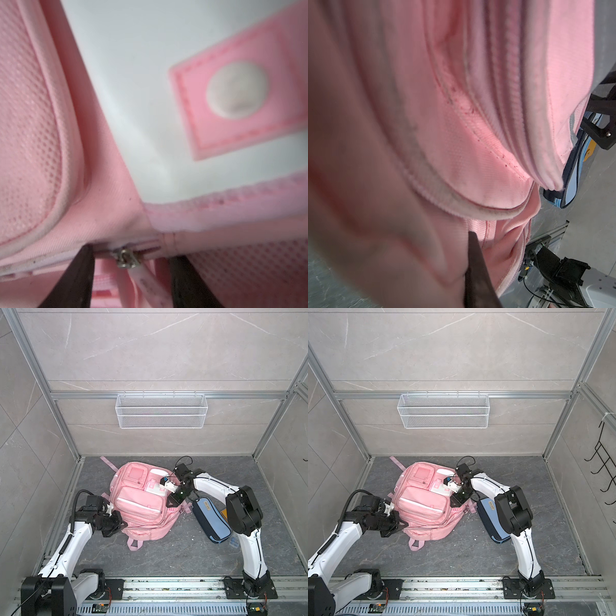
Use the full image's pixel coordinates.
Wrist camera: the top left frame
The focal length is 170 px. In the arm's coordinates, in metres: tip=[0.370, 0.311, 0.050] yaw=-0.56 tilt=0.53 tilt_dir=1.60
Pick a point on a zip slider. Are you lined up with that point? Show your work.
Zip slider: at (124, 260)
Going straight down, the gripper lands at: (130, 252)
Gap right in the picture: about 0.001 m
Gap up in the picture: about 0.003 m
Picture right, in the arm's axes = (cos(yaw), sin(yaw)) = (cos(-0.56), sin(-0.56)) = (0.847, -0.531)
Picture up, in the arm's axes = (-sin(yaw), cos(yaw)) = (0.531, 0.847)
Move = gap right * picture right + gap up * picture up = 0.001 * (0.847, -0.531) + 0.003 * (0.531, 0.847) = (0.002, 0.002) m
Target = tip + move = (0.370, 0.311) + (0.002, 0.002) = (0.372, 0.313) m
Distance to move = sqrt(0.002^2 + 0.002^2) = 0.003 m
Lined up (within 0.02 m)? 0.003 < 0.02, so yes
